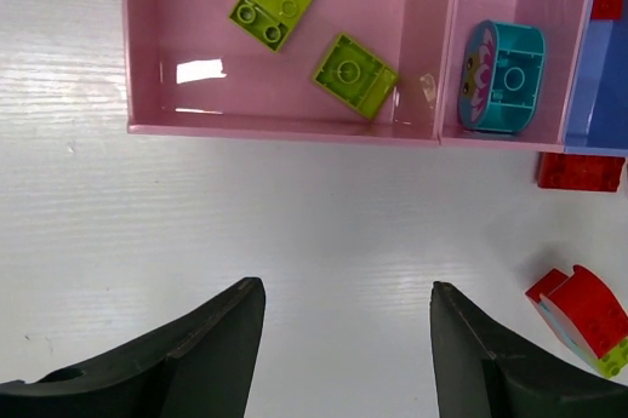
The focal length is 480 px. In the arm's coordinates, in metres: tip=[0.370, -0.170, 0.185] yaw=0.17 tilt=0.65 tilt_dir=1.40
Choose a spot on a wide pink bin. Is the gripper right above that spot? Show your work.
Wide pink bin: pixel (166, 39)
Where the gripper would land: (287, 192)
Error right in the picture ≈ -0.065 m
Error up in the picture ≈ 0.090 m
Picture right, in the arm's axes = (cos(yaw), sin(yaw)) = (cos(0.17), sin(0.17)) = (0.986, 0.169)
Picture up, in the arm's axes = (-sin(yaw), cos(yaw)) = (-0.169, 0.986)
Move = error right × picture right + error up × picture up = -0.065 × (0.986, 0.169) + 0.090 × (-0.169, 0.986) = (-0.079, 0.078) m
New position = tip + move = (0.370, -0.170) + (-0.079, 0.078) = (0.291, -0.092) m
Length of the move = √((-0.079)² + 0.078²) = 0.111 m
Lined up (within 0.02 m)? 0.111 ≥ 0.02, so no
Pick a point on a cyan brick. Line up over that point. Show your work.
Cyan brick: pixel (502, 75)
Where the gripper would land: (287, 192)
Error right in the picture ≈ 0.121 m
Error up in the picture ≈ 0.073 m
Picture right, in the arm's axes = (cos(yaw), sin(yaw)) = (cos(0.17), sin(0.17)) = (0.986, 0.169)
Picture up, in the arm's axes = (-sin(yaw), cos(yaw)) = (-0.169, 0.986)
Move = error right × picture right + error up × picture up = 0.121 × (0.986, 0.169) + 0.073 × (-0.169, 0.986) = (0.107, 0.092) m
New position = tip + move = (0.370, -0.170) + (0.107, 0.092) = (0.477, -0.078) m
Length of the move = √(0.107² + 0.092²) = 0.141 m
Lined up before moving (within 0.02 m)? 0.141 ≥ 0.02, so no
